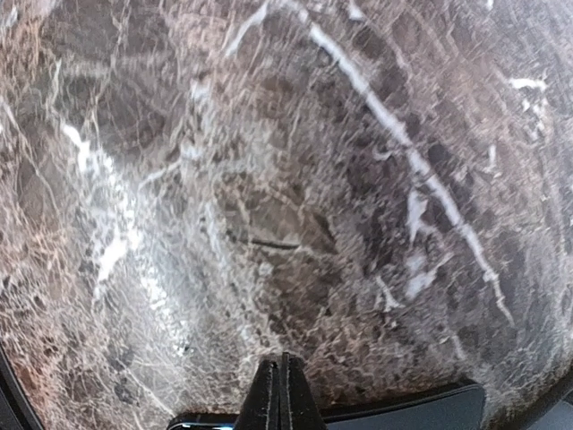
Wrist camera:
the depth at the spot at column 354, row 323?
4.4 in

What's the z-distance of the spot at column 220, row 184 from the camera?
4.4 in

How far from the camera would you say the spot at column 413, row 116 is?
4.7 in

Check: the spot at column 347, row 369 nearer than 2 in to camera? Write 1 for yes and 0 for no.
0

